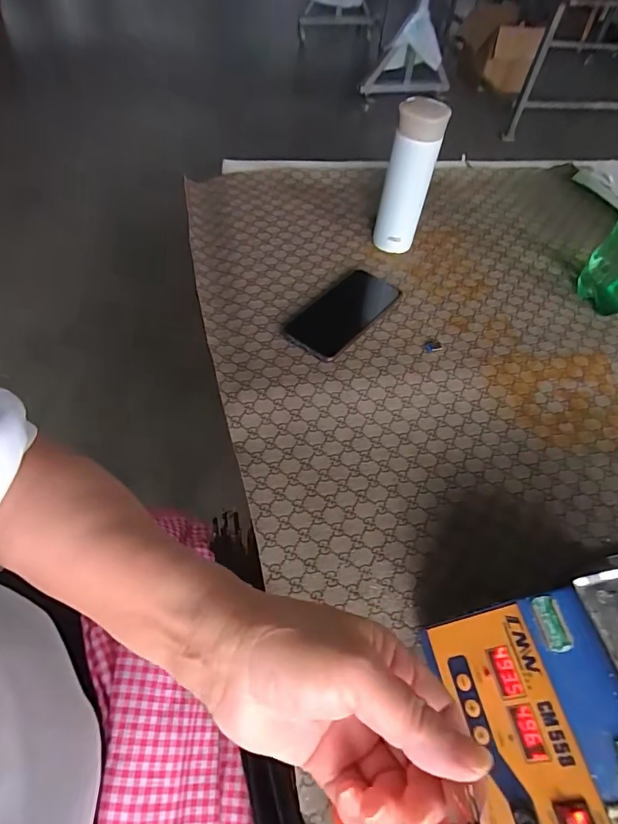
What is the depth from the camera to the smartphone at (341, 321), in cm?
56.1
